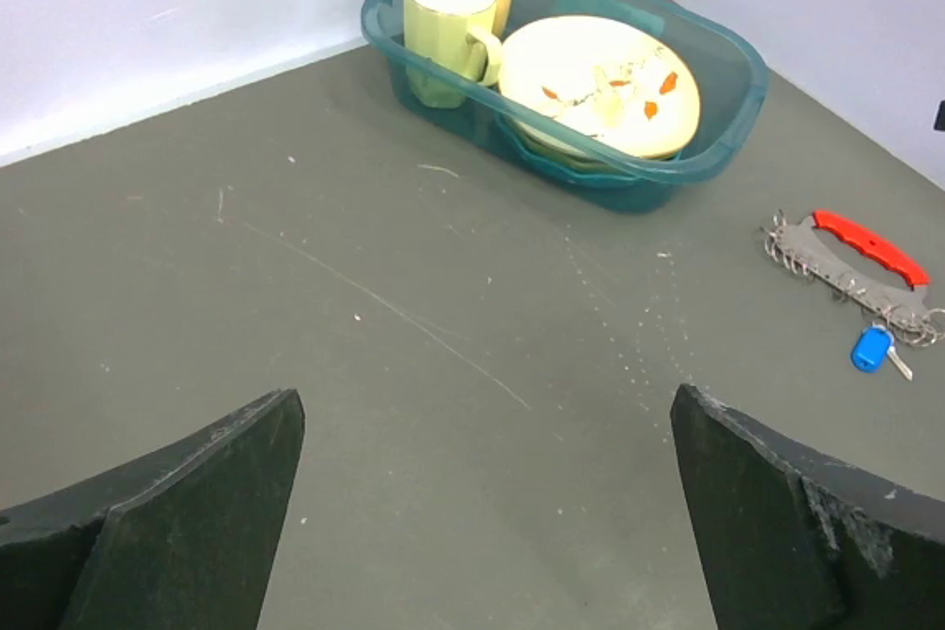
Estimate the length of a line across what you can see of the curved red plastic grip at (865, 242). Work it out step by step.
True size ≈ 11.7 cm
Edge pixels: (817, 211), (929, 283)
Size in pixels = √((929 - 817)² + (283 - 211)²) = 133 px
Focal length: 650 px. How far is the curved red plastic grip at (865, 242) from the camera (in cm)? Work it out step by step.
Depth = focal length · true size / size in pixels = 650 · 11.7 / 133 = 57.2 cm
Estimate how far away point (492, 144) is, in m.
0.62
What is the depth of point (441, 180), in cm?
59.7
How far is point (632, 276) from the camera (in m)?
0.56
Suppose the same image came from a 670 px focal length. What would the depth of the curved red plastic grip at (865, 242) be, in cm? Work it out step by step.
Depth = focal length · true size / size in pixels = 670 · 11.7 / 133 = 58.9 cm
